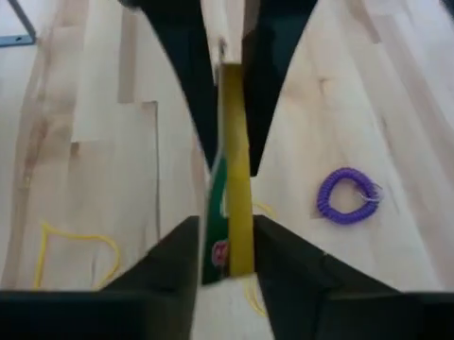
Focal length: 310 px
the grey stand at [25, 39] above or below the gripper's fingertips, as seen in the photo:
above
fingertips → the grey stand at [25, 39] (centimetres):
38.8
